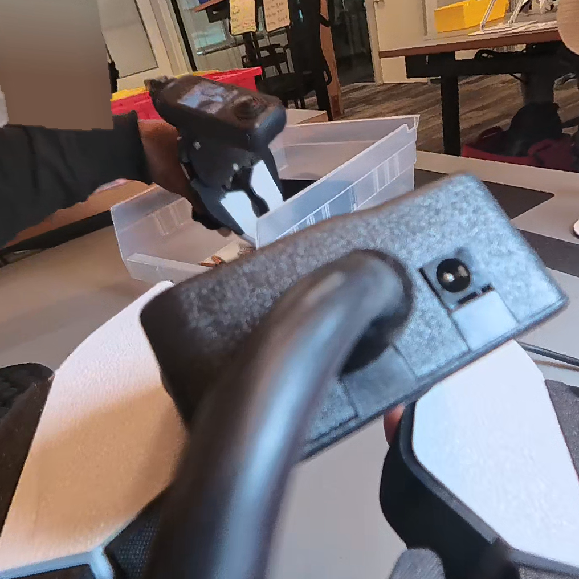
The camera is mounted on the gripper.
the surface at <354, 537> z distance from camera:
223mm
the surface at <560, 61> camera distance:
1580mm
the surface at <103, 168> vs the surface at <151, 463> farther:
the surface at <103, 168>
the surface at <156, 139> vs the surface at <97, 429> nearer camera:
the surface at <97, 429>
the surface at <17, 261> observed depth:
747mm
